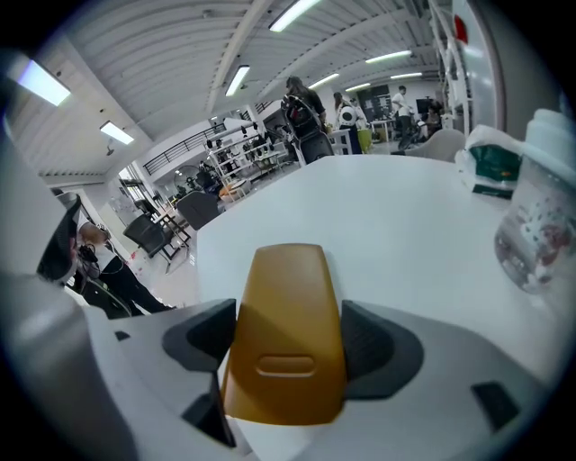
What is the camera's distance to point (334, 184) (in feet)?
1.060

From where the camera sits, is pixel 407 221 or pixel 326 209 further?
pixel 326 209

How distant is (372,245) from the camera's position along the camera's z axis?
160 mm

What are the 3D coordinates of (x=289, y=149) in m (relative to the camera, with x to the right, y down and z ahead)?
(0.012, -3.035, 4.497)

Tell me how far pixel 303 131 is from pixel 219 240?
1444mm

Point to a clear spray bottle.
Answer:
[539,215]

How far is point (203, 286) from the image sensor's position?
0.659 feet

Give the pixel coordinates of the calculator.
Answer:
(285, 333)

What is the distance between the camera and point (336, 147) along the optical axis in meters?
1.870

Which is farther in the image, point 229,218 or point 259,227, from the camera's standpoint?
point 229,218

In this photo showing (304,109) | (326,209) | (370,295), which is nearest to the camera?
(370,295)

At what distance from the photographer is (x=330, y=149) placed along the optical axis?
121.0 centimetres

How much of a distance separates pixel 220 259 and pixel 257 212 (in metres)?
0.148

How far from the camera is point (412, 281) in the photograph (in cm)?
10.7

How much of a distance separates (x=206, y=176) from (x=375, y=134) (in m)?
5.963

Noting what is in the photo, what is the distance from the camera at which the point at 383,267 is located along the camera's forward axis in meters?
0.132

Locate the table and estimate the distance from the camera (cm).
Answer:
[386,206], 20.1 cm

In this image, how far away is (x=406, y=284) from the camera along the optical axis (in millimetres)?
109

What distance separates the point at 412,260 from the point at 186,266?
2.582m

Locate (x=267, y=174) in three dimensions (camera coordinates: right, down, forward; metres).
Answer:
(-0.750, -2.093, 4.558)
